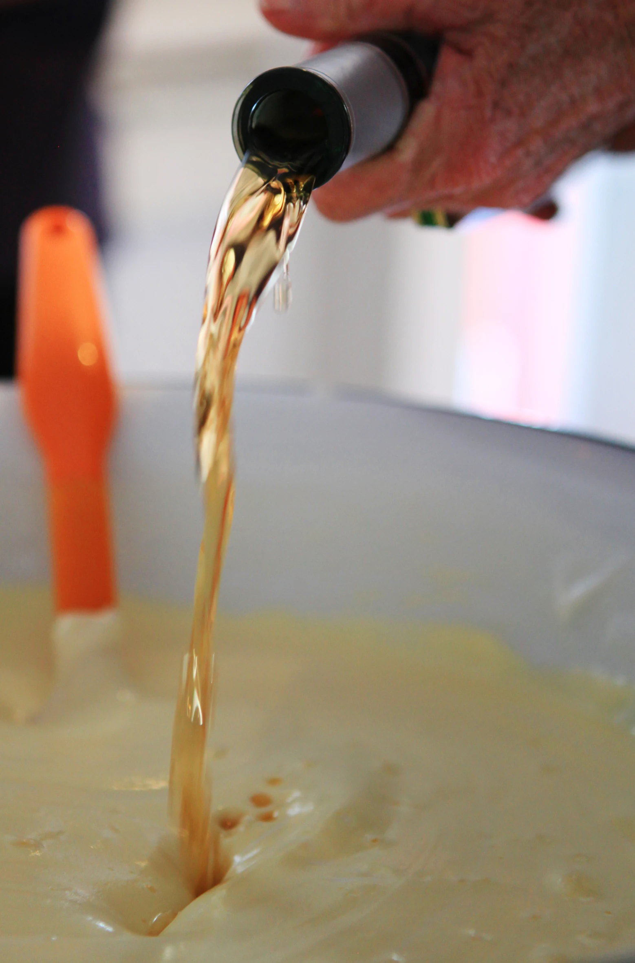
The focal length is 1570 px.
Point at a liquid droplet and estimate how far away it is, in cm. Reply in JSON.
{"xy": [283, 289], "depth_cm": 40.9}
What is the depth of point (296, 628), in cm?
50.7
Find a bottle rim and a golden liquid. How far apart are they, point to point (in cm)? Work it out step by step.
Bottle rim: at (320, 98), depth ≈ 35.0 cm
Golden liquid: at (221, 338), depth ≈ 39.1 cm
Difference in the image plane ≈ 5.5 cm
Depth difference = 39.1 − 35.0 = 4.1 cm
Total distance = √(difference in the image plane² + depth difference²) = √(5.5² + 4.1²) = 6.9 cm
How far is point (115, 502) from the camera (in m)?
0.51
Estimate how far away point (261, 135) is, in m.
0.36
